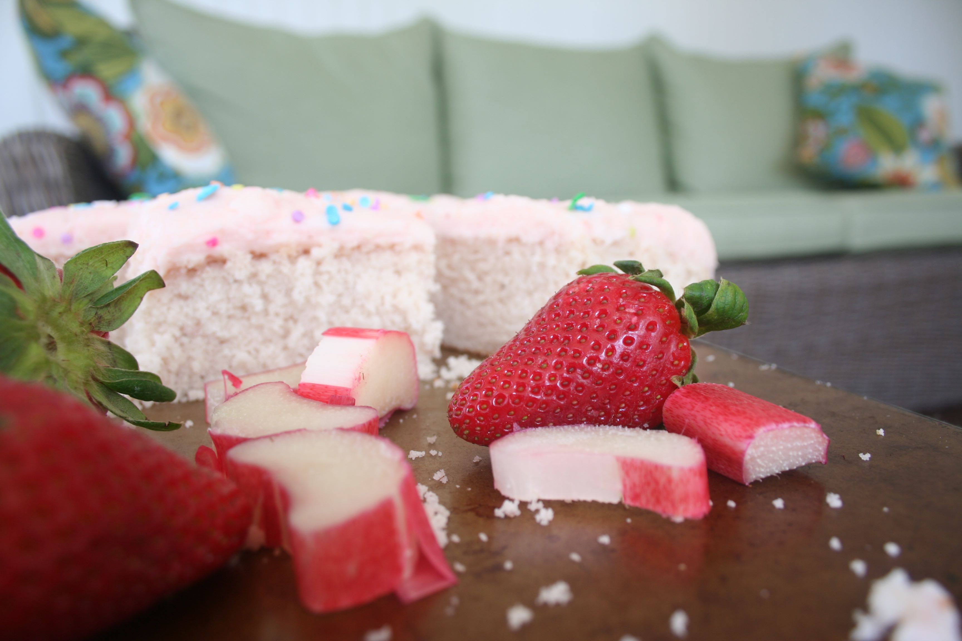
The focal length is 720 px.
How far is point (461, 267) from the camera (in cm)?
89.7
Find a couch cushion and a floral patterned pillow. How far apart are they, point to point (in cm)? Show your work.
Couch cushion: at (549, 121), depth ≈ 173.1 cm
Floral patterned pillow: at (873, 127), depth ≈ 183.4 cm
Offset across the image ≈ 83.2 cm
Depth offset = 183.4 - 173.1 = 10.3 cm
Straight-line distance = sqrt(offset across the image^2 + depth offset^2) = sqrt(83.2^2 + 10.3^2) = 83.8 cm
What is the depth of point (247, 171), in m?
1.43
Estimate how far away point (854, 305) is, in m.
1.45
